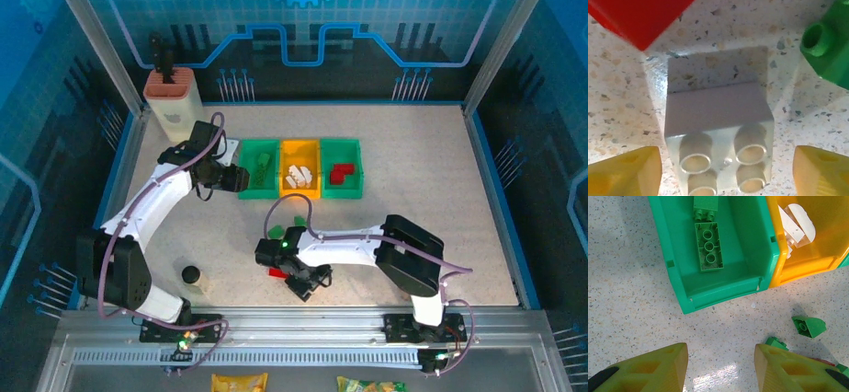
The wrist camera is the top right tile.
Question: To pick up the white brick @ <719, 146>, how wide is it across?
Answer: 31 mm

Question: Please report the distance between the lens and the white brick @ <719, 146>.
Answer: 75 mm

